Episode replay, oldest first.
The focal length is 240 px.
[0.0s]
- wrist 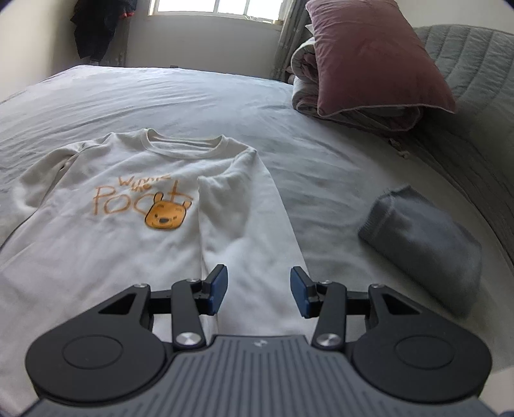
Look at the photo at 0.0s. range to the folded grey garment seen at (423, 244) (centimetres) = 22.7
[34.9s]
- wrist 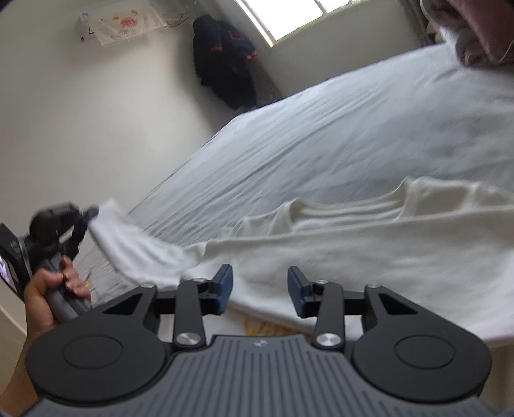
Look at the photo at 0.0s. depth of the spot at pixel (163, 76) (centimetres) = 86.7
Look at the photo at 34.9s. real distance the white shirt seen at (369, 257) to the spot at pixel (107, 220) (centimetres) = 33.6
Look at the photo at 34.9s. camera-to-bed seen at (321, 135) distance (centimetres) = 45.2
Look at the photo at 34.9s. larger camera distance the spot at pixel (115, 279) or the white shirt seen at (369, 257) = spot at pixel (115, 279)
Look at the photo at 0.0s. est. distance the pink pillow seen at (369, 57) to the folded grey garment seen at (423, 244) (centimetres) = 50.1
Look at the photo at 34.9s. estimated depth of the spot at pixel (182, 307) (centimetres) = 7.5
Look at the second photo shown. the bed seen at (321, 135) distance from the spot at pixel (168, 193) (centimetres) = 65.1
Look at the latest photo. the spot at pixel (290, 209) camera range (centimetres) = 27.3
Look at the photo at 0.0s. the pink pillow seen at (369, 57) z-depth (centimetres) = 46.3
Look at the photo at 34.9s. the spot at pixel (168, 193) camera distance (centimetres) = 88.5
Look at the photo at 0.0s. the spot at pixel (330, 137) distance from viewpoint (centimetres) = 55.6
